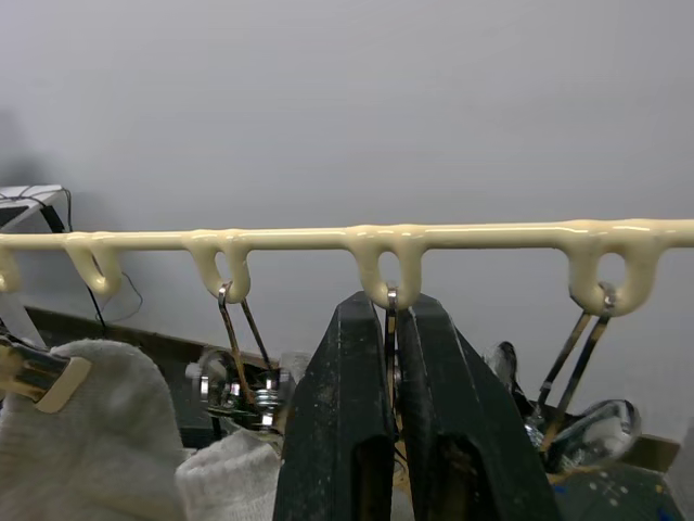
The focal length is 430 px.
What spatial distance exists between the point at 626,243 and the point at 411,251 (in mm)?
42

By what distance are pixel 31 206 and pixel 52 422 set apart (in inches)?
37.46

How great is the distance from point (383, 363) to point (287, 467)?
2.2cm

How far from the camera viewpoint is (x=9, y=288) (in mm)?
140

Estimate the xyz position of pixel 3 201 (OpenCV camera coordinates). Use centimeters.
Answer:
(-75.2, -12.0, 91.5)

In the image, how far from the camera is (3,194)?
93.6 centimetres

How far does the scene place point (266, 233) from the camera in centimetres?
10.0

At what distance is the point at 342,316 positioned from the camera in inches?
3.36

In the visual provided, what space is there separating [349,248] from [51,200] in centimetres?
105.5

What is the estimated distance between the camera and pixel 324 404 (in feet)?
0.21

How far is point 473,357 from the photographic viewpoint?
0.238ft

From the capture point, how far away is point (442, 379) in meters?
0.07

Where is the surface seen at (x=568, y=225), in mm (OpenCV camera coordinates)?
(44, -6, 83)

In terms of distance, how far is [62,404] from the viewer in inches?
5.67

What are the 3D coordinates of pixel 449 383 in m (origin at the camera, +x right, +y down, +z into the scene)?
(0.016, 0.020, 0.066)

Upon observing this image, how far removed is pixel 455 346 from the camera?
0.07 metres

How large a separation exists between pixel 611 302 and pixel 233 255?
0.08 m

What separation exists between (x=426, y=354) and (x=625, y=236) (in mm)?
46
